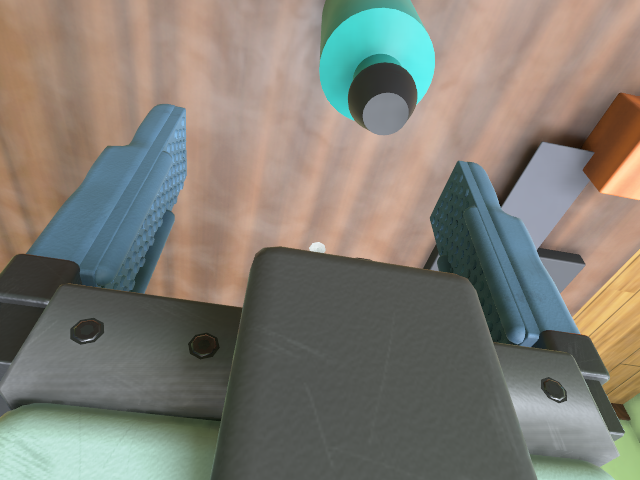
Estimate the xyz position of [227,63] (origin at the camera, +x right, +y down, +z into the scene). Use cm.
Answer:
(-6.8, -12.9, 31.2)

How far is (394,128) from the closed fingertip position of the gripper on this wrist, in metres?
0.054

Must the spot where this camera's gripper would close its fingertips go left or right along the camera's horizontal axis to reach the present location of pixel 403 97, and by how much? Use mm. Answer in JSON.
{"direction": "right", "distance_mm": 36}

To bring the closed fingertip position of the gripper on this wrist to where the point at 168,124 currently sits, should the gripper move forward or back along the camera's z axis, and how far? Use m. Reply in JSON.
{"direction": "back", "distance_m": 0.025}

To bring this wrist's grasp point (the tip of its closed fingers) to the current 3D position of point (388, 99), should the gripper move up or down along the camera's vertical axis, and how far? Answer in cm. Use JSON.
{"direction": "up", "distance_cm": 3.3}

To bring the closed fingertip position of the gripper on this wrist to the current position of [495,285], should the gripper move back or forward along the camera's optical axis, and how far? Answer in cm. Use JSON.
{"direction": "back", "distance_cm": 4.6}

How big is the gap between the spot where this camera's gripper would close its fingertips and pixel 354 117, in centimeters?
5.5

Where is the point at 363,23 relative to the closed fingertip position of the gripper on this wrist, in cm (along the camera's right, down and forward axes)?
(2.1, -7.7, 4.8)

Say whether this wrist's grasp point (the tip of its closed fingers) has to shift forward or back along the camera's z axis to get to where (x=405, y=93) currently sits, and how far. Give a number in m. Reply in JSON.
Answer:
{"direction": "forward", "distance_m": 0.028}

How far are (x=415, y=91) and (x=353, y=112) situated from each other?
29 mm

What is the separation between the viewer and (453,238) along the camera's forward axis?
14.4 centimetres

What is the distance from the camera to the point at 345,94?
0.733ft

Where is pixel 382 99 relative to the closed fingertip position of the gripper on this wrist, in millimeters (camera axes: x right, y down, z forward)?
(27, -33, 26)

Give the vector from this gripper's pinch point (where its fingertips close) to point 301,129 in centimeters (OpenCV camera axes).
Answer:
(-1.5, -6.4, 19.1)

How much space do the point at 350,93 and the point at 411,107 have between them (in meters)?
0.028

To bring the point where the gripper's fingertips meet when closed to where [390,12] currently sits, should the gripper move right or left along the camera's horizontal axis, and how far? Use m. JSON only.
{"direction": "right", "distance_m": 0.034}

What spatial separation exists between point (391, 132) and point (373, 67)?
29mm

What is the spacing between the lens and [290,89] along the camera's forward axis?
32.5cm

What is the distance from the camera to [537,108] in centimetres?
33.2

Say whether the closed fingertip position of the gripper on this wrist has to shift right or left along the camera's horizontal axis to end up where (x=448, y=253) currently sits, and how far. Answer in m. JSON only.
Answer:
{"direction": "right", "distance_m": 0.045}
